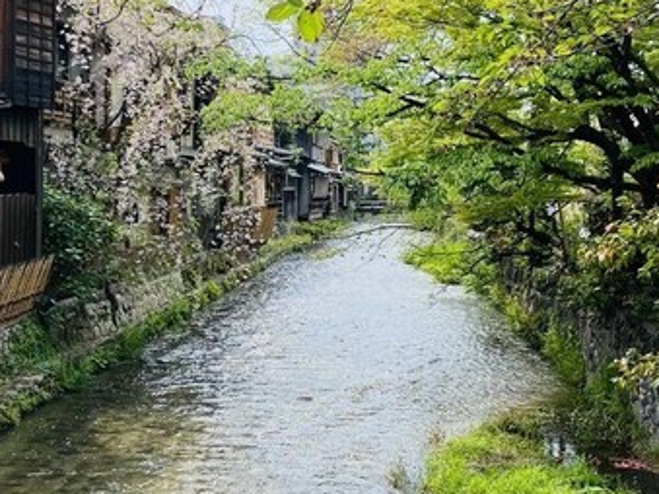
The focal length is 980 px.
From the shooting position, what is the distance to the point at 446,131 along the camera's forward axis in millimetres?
13711

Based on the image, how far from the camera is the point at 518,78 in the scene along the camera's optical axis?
10.2m

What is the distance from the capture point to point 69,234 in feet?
62.6

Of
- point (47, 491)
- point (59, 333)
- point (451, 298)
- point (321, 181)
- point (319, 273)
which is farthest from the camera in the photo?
point (321, 181)

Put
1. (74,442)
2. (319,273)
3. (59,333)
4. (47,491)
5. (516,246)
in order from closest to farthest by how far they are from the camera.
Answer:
(47,491) → (74,442) → (59,333) → (516,246) → (319,273)

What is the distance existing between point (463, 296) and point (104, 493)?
1937 centimetres

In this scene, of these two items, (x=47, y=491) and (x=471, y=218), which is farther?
(x=471, y=218)

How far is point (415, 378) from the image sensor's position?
1828 cm

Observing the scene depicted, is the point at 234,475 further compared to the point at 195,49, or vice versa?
the point at 195,49

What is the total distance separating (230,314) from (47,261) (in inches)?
329

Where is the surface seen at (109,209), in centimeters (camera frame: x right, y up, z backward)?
(-496, 86, -2199)

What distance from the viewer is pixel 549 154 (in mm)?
14894

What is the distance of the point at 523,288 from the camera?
25606 mm

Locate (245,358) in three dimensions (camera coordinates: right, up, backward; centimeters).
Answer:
(-169, -223, -1981)

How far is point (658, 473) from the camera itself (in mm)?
12175

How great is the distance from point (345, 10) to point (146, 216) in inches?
849

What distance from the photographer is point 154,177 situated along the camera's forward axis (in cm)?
2579

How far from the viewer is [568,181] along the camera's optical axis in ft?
49.8

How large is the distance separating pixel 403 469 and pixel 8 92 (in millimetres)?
10180

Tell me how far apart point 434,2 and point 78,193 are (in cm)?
1109

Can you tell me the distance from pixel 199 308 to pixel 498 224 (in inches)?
368

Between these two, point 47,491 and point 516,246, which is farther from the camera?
point 516,246

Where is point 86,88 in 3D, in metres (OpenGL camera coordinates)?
(-5.48, 3.57, -21.85)
